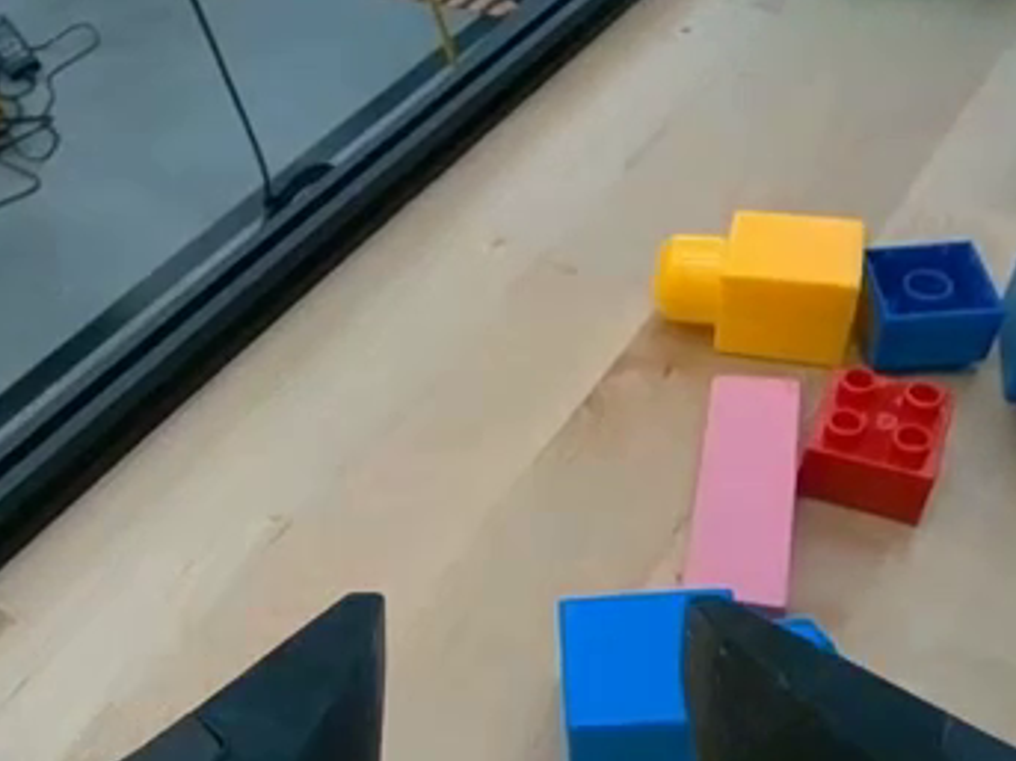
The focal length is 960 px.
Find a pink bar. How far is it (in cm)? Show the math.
Pixel: (736, 549)
Edges: (697, 486), (795, 496)
Size in the image = sqrt((795 - 697)**2 + (496 - 486)**2) = 99 px
Physical size ~ 2.4 cm
Depth = focal length * physical size / size in the image = 960 * 2.4 / 99 = 23.3 cm
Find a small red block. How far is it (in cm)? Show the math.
Pixel: (881, 430)
Edges: (814, 425), (940, 459)
Size in the image = sqrt((940 - 814)**2 + (459 - 425)**2) = 131 px
Physical size ~ 3.1 cm
Depth = focal length * physical size / size in the image = 960 * 3.1 / 131 = 22.7 cm
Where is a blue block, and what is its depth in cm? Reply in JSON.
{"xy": [931, 300], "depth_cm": 26.7}
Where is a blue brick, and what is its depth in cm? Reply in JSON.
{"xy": [623, 629], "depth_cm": 20.3}
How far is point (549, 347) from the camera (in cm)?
30.7
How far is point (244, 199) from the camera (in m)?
1.904
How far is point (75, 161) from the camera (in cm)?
209.4
